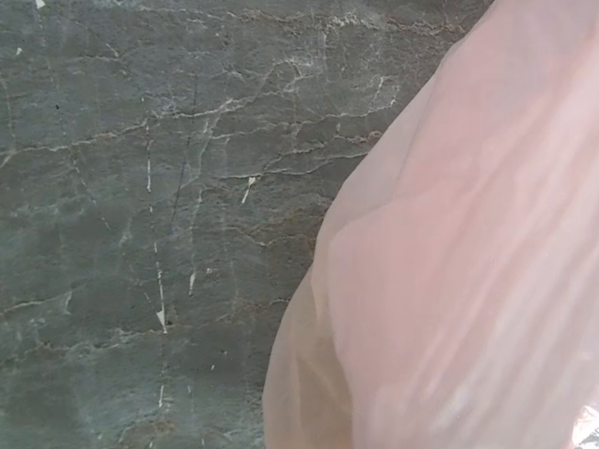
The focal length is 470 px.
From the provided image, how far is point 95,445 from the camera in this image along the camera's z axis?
16.1cm

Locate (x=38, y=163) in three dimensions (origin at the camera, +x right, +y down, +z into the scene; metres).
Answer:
(-0.076, -0.019, 0.167)

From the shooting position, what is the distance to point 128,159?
0.166 metres

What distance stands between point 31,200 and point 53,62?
4.1 cm

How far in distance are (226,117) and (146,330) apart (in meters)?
0.066

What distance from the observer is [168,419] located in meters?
0.160

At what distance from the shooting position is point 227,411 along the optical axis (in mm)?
160

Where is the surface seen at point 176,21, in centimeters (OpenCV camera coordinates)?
(-4.0, -6.6, 16.9)

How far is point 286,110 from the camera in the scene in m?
0.166

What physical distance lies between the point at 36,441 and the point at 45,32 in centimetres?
11.4

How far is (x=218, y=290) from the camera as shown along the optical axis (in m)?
0.163

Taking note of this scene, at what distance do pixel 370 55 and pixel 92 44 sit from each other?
3.59 inches

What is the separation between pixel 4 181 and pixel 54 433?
0.070 meters

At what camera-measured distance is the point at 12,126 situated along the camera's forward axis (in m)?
0.168

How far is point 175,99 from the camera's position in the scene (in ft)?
0.549

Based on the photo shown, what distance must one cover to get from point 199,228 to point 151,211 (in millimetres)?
15

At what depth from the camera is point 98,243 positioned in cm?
16.5

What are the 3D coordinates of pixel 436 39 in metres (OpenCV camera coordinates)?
(0.051, -0.066, 0.166)
